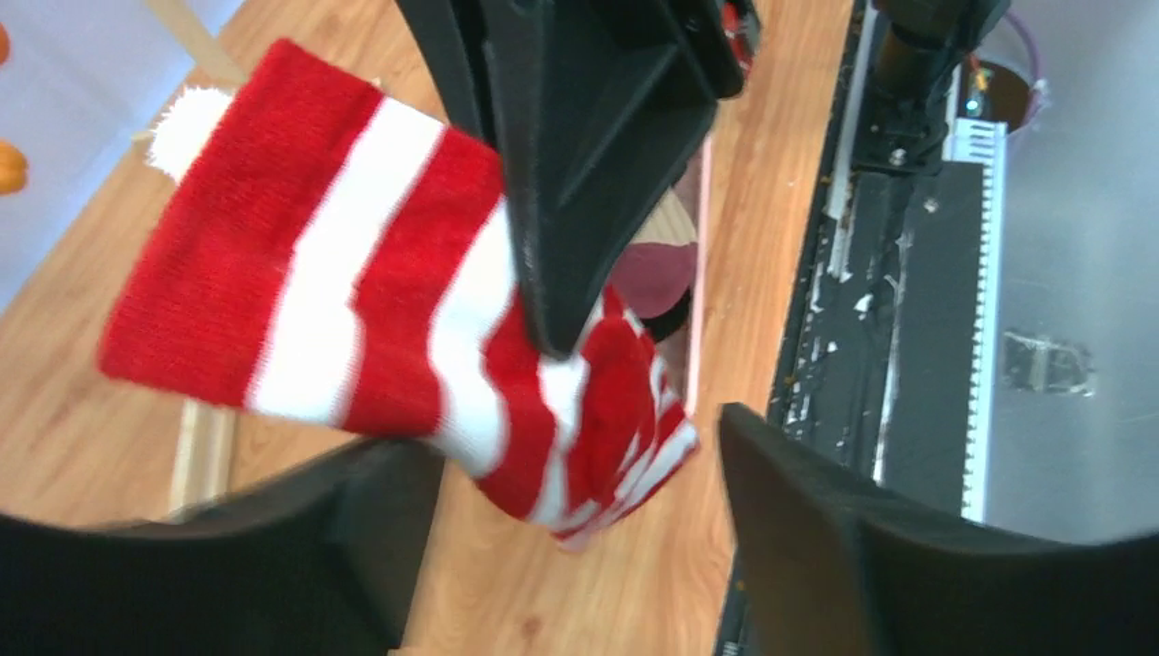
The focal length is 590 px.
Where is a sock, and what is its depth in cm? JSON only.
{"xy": [320, 306], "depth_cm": 10.6}
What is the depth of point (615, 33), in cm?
13.9
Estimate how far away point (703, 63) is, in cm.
14.8
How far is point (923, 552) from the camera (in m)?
0.056
